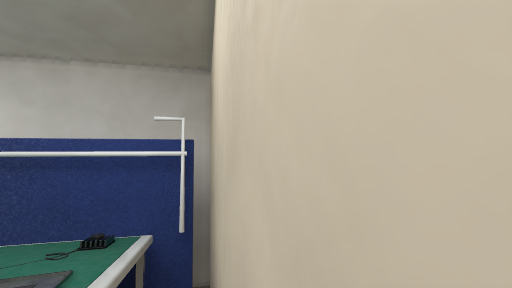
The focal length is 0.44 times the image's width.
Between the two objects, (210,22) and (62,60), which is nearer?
(210,22)

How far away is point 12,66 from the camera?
2.327 meters

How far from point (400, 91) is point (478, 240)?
0.138 ft

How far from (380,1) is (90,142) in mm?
2164

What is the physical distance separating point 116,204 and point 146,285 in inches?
25.52

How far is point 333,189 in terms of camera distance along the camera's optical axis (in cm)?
10.7

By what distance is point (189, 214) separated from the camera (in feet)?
6.152

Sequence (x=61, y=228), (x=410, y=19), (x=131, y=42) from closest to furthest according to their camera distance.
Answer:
(x=410, y=19)
(x=61, y=228)
(x=131, y=42)

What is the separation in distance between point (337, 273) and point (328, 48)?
0.340 ft

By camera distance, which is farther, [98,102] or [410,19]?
[98,102]

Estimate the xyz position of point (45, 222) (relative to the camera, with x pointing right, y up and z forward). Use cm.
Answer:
(-150.7, -56.2, 166.3)

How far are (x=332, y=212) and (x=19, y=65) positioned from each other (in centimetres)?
339.4

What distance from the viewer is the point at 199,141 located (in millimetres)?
2618

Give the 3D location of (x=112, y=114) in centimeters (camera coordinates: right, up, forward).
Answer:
(-152.1, 31.3, 246.4)

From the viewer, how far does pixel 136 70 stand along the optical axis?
257.7 cm

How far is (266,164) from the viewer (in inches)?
8.79

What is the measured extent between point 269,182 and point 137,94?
273.6cm

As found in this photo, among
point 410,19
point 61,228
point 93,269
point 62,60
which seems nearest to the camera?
point 410,19

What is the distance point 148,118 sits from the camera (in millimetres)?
2535

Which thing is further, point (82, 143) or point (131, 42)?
point (131, 42)

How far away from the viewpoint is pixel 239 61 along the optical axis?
404 mm

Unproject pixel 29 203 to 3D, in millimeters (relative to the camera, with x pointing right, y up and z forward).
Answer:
(-1617, -425, 1659)

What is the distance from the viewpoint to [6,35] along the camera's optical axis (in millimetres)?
2000
